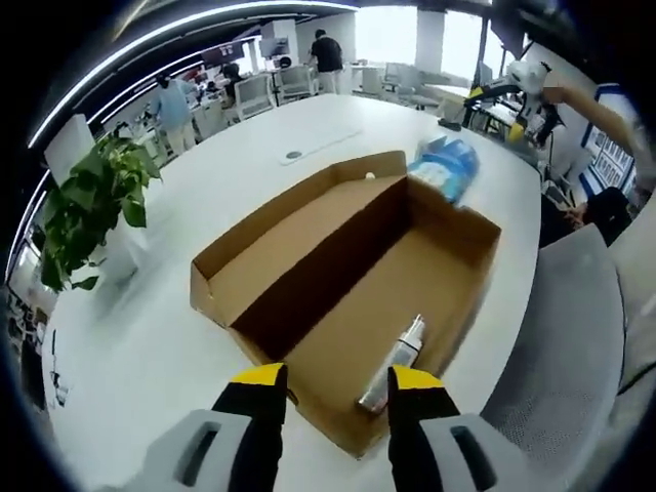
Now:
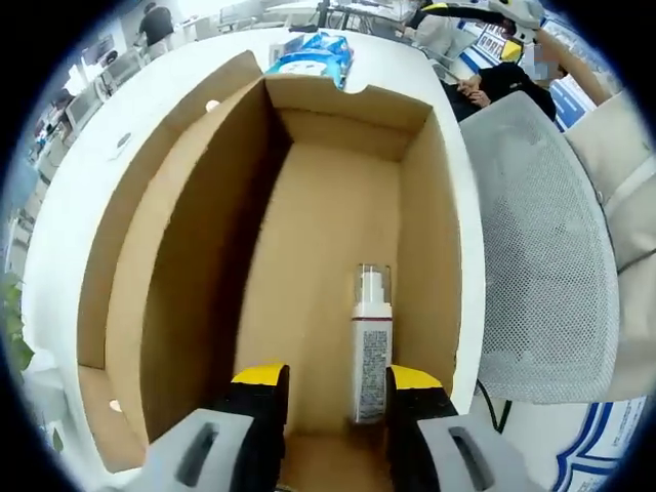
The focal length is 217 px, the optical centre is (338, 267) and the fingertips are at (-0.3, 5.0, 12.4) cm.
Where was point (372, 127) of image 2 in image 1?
[463, 236]
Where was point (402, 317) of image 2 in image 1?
[426, 357]
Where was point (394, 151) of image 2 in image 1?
[471, 257]
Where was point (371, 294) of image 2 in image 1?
[414, 332]
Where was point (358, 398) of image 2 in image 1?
[372, 385]
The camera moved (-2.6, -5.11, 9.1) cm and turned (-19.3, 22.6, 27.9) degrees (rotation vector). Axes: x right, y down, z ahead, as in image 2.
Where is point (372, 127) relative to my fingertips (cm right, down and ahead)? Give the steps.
Match in image 1: (463, 236)
Lens distortion: too large to triangulate
Depth ≈ 17.5 cm
Right of the camera ≈ 3.3 cm
Down from the camera ≈ -13.5 cm
From the fingertips = (right, down, depth) - fingertips = (3.3, -13.5, 17.5) - (-0.3, 5.0, 12.4) = (3.6, -18.5, 5.1) cm
If I closed now, would that point be between the fingertips? no
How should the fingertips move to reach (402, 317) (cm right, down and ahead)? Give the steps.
Match in image 1: (426, 357)
Lens distortion: noticeable, but triangulation still works here
Corrected for the turn = (426, 357) rotated by (19.3, -22.6, -27.9) degrees = (347, 252)
Disparity in y = 252 - 317 = -65 px
Pixels from centre = 252 - 267 = -15 px
Depth = (focal length × move down - pixels from centre × move ahead) / disparity = (217 × (-5.11) - (-15) × 9.1) / (-65) = (-1108.87 - (-136.5)) / (-65) = -972.37 / (-65) = 15.0 cm
Right of the camera ≈ 4.7 cm
Down from the camera ≈ 3.6 cm
From the fingertips = (right, down, depth) - fingertips = (4.7, 3.6, 15.0) - (-0.3, 5.0, 12.4) = (5.0, -1.4, 2.6) cm
If I closed now, would that point be between the fingertips? no
